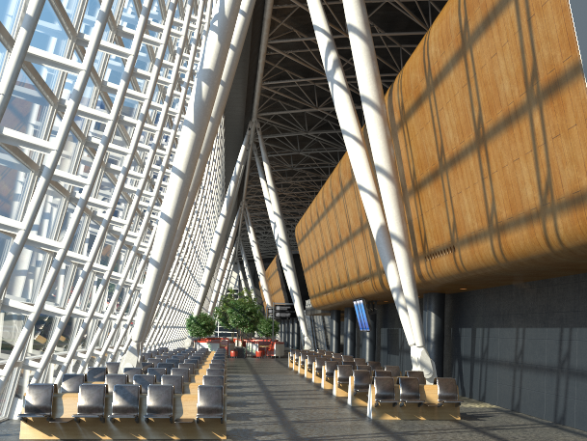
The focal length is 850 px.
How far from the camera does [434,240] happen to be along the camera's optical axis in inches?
790

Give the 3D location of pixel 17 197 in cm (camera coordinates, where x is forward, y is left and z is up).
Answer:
(1381, 426, 32)

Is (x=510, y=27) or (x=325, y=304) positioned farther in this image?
(x=325, y=304)

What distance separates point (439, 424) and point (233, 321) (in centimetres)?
3790

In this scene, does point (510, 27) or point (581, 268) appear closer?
point (510, 27)

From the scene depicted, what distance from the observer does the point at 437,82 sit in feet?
57.4

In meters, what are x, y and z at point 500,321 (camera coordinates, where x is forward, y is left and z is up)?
(20.86, -5.18, -2.50)

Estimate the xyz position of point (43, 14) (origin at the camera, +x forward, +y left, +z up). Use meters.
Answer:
(12.92, 3.49, 2.84)

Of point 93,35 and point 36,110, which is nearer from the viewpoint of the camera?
point 93,35

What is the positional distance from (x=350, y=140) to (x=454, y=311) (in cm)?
592

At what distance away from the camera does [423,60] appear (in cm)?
1819

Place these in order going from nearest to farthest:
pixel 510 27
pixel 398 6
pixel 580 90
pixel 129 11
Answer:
pixel 580 90
pixel 510 27
pixel 129 11
pixel 398 6

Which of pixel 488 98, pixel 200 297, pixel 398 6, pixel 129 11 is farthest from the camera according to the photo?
pixel 200 297

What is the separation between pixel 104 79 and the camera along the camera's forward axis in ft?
58.8

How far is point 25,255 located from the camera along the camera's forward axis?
1513cm

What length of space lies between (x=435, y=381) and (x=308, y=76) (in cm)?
3783

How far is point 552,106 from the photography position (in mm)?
12235

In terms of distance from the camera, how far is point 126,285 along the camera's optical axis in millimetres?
27575

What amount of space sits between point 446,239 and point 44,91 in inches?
363

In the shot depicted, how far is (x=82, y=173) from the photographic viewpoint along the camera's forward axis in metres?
18.0

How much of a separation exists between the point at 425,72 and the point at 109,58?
6.33 meters

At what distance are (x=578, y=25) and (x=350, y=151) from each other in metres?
13.6

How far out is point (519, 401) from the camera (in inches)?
754
